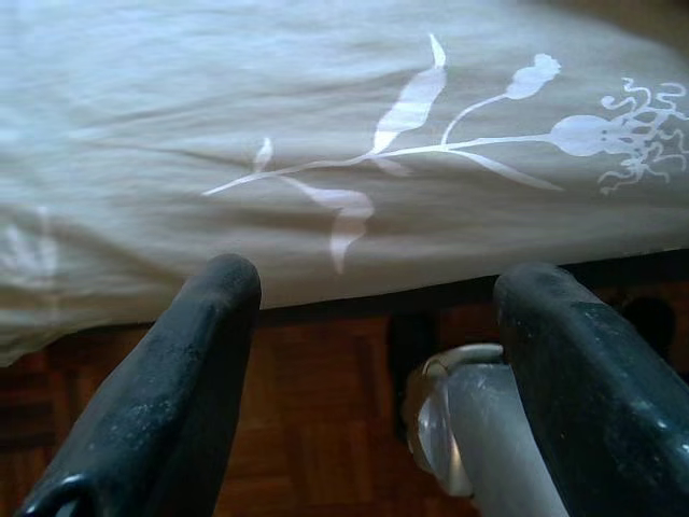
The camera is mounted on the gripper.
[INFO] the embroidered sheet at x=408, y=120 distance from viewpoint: 23.0 centimeters
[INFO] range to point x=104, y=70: 24.7 centimeters
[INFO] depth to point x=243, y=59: 23.7 centimeters
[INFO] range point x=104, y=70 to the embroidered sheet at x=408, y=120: 17.5 centimeters
